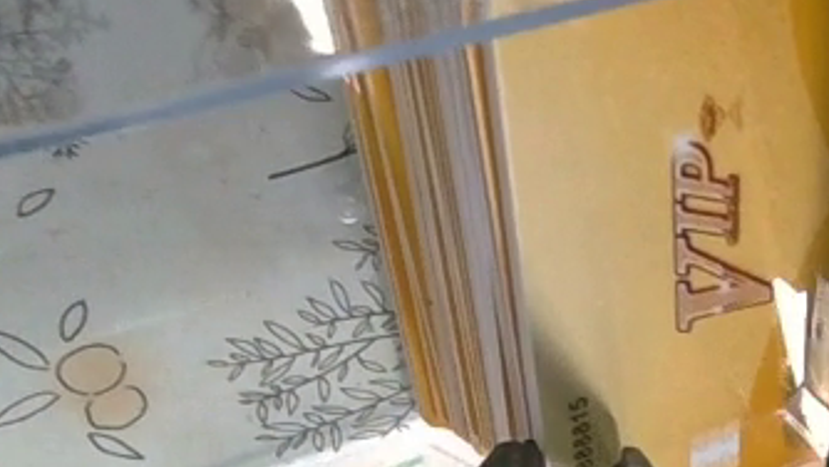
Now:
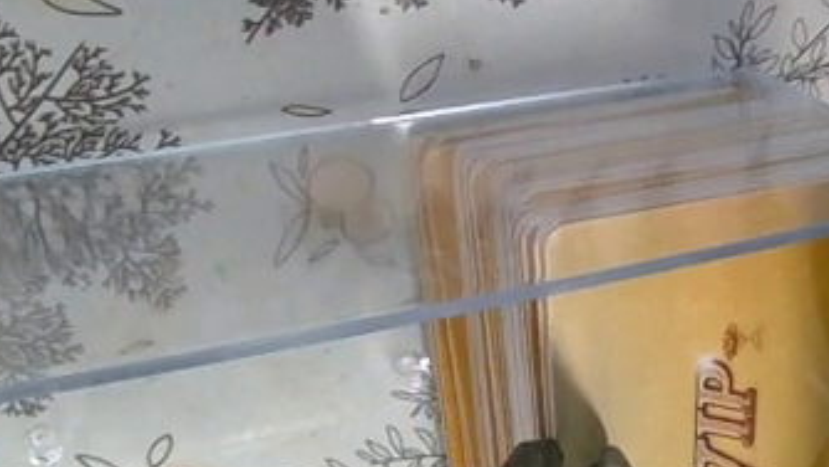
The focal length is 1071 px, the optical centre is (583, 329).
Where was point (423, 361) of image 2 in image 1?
[366, 204]
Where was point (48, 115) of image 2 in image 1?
out of view
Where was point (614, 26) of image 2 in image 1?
out of view
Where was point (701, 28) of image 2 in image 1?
out of view
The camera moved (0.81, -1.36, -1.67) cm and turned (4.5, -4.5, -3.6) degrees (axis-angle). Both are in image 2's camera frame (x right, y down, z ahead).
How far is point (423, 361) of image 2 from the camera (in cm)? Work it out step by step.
Match in image 1: (366, 204)
Lens distortion: small
Without the rotation = (366, 204) rotated by (-4.5, 4.5, 3.6) degrees = (459, 279)
Disparity in y = 279 - 361 = -82 px
Pixels from centre = 279 - 329 = -50 px
Depth = (focal length · move down - pixels from centre · move ahead) / disparity = (1071 · (-1.36) - (-50) · (-1.67)) / (-82) = (-1456.56 - 83.5) / (-82) = -1540.06 / (-82) = 18.8 cm
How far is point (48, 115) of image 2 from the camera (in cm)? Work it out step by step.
Match in image 1: out of view, so can't triangulate
Depth by eye ≈ 14.8 cm
